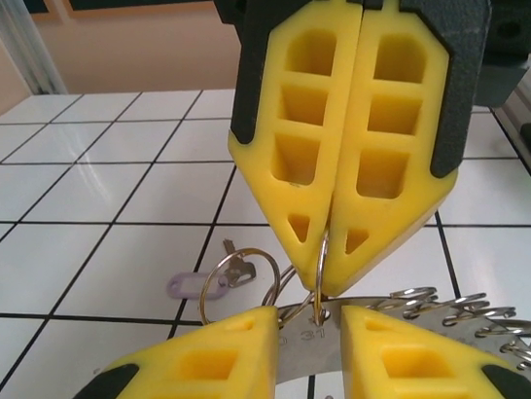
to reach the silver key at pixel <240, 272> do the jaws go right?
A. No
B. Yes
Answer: A
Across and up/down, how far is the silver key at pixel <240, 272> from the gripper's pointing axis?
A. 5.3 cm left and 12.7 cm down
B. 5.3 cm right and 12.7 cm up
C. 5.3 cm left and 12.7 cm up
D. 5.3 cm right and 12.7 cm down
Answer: A
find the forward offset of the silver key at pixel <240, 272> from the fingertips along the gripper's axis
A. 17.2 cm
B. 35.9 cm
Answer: A
